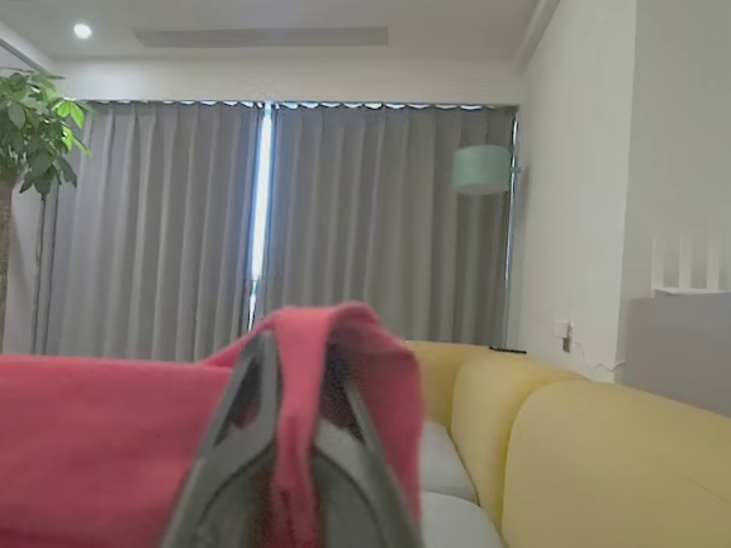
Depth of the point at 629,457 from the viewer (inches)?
33.9
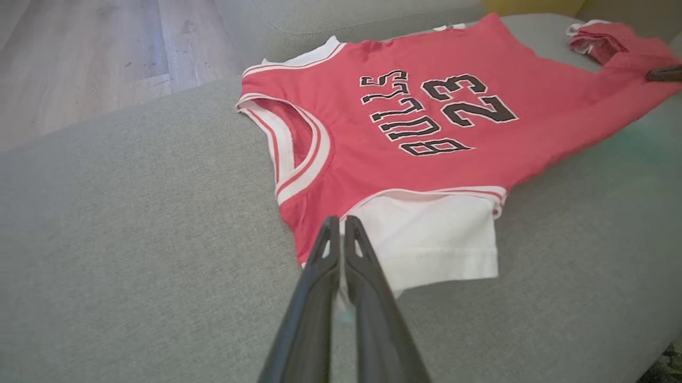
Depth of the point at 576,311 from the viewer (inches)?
7.6
